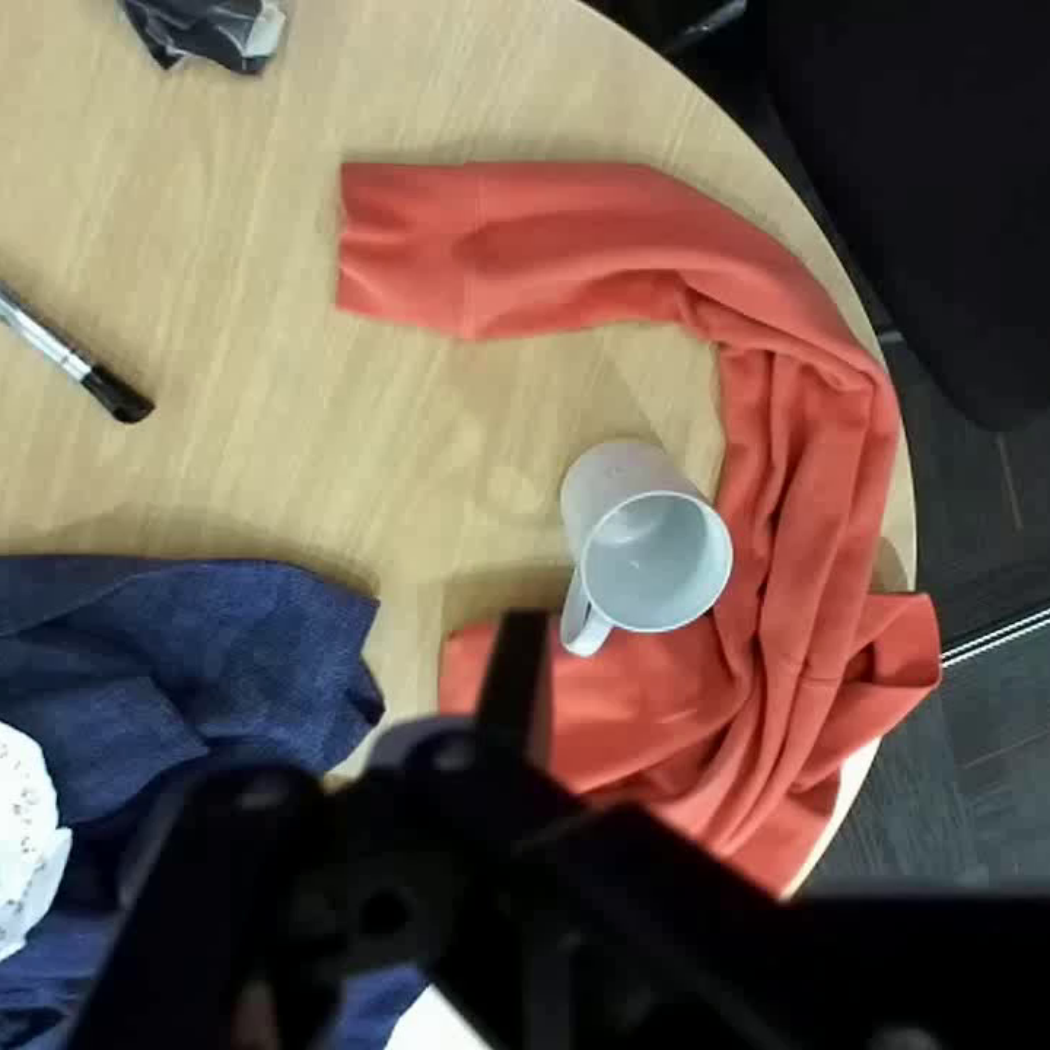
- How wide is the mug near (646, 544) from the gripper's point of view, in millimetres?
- Approximately 102mm.
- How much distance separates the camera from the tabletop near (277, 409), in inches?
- Approximately 26.8in.
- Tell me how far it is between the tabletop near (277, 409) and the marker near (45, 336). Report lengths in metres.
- Approximately 0.134m.
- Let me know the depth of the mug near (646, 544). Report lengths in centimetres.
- Approximately 69.6cm.
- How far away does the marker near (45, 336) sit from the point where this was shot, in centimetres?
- Approximately 61.6cm.
